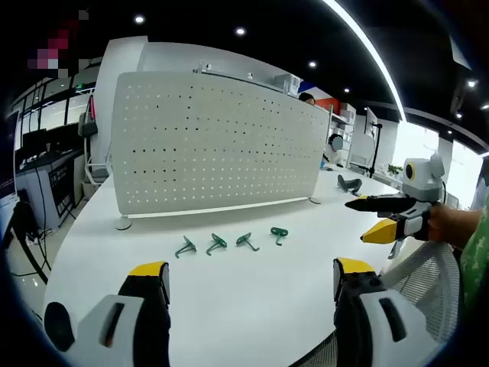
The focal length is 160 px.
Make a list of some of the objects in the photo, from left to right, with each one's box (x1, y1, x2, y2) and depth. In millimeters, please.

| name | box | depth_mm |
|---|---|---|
| white pegboard | [112, 72, 328, 215] | 352 |
| green hook | [175, 235, 197, 258] | 304 |
| green hook | [206, 233, 227, 256] | 321 |
| green hook | [270, 227, 288, 246] | 387 |
| black plastic object | [338, 174, 362, 194] | 870 |
| computer monitor | [364, 107, 377, 140] | 1516 |

